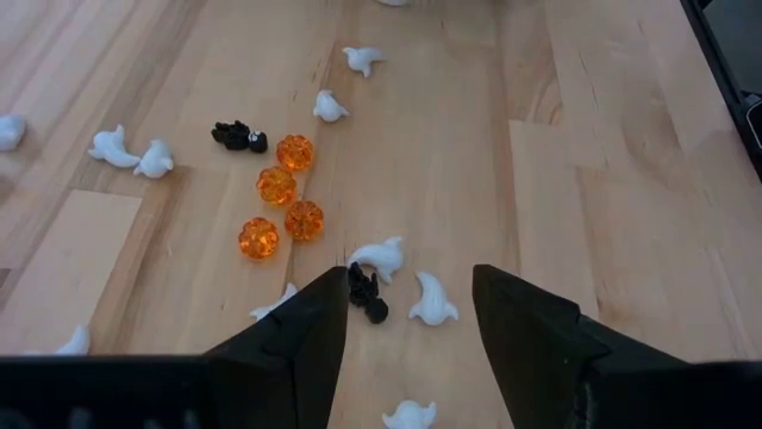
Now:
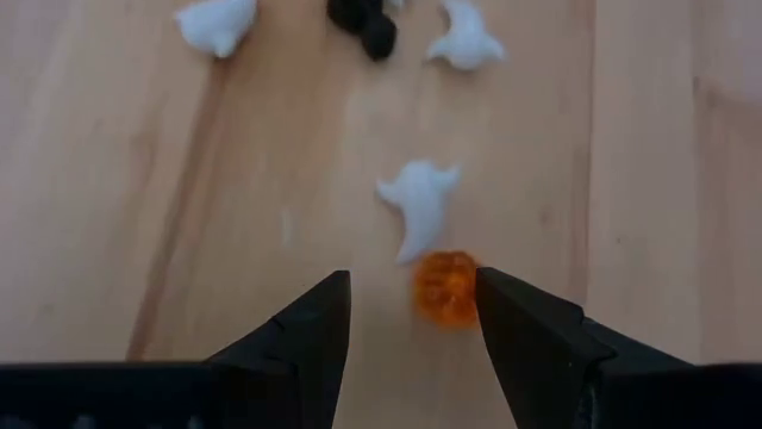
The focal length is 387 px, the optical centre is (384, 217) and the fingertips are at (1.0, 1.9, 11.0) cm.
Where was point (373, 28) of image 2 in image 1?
[373, 306]
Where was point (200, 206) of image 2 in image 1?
out of view
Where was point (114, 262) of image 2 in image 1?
out of view
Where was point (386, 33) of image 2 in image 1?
[382, 310]
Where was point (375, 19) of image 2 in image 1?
[374, 300]
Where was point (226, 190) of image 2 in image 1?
out of view
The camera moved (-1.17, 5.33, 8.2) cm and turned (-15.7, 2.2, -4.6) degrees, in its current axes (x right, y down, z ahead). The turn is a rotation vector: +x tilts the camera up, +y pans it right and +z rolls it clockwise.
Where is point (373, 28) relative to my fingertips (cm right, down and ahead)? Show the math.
Same point in image 1: (373, 306)
Lens distortion: small
With the camera's turn undone = (373, 306) rotated by (15.7, -2.2, 4.6) degrees = (356, 197)
Disparity in y = 197 - 28 = 169 px
Pixels from centre = 197 - 217 = -20 px
Depth = (focal length * move down - pixels from centre * move ahead) / disparity = (387 * 5.33 - (-20) * 8.2) / 169 = (2062.71 - (-164)) / 169 = 2226.71 / 169 = 13.2 cm
Right of the camera = (x - centre x) * depth / focal length = (373 - 384) * 13.2 / 387 = -0.4 cm
Down from the camera = (y - centre y) * depth / focal length = (28 - 217) * 13.2 / 387 = -6.4 cm
Offset = (right, down, depth) - fingertips = (-0.4, -6.4, 13.2) - (1.0, 1.9, 11.0) = (-1.4, -8.3, 2.2) cm
Between the fingers? no
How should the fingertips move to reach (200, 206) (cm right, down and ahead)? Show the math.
Same point in image 1: out of view, so can't triangulate
Depth: about 11.7 cm
Right of the camera = (x - centre x) * depth / focal length = (200 - 384) * 11.7 / 387 = -5.6 cm
Down from the camera = (y - centre y) * depth / focal length = (206 - 217) * 11.7 / 387 = -0.3 cm
Offset = (right, down, depth) - fingertips = (-5.6, -0.3, 11.7) - (1.0, 1.9, 11.0) = (-6.6, -2.2, 0.7) cm
Between the fingers? no
